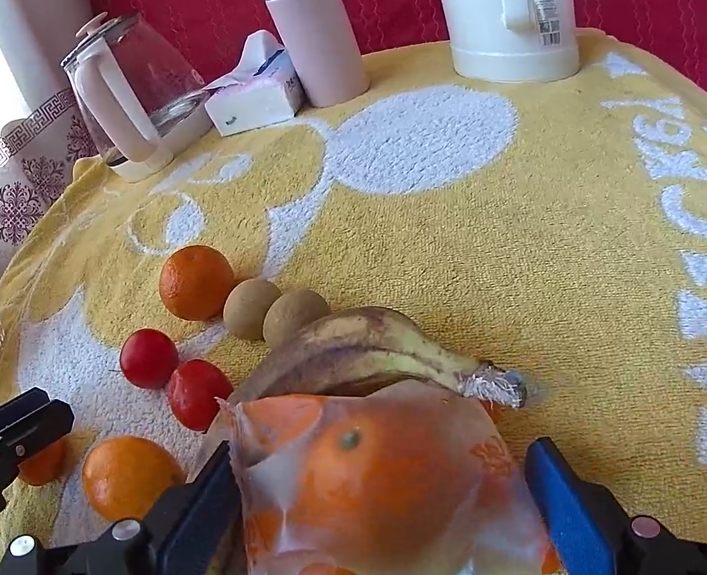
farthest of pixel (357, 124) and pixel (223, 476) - pixel (357, 124)
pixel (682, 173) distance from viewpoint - 0.169 metres
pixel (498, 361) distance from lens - 0.136 metres
